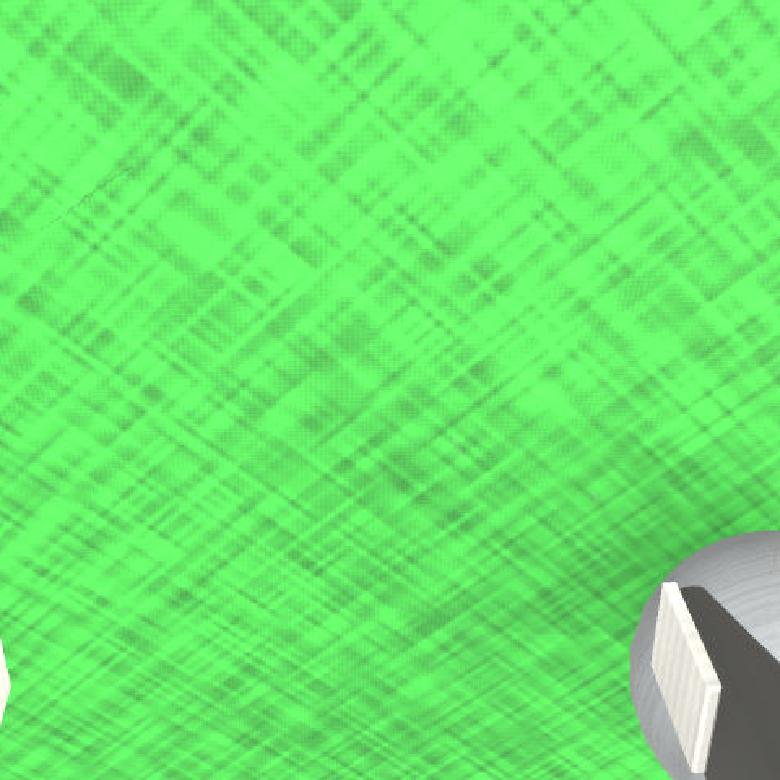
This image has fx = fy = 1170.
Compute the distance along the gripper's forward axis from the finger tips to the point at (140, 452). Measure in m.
0.107 metres
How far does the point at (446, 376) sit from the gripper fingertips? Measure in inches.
4.4 inches
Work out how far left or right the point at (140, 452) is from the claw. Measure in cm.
3.8 centimetres left
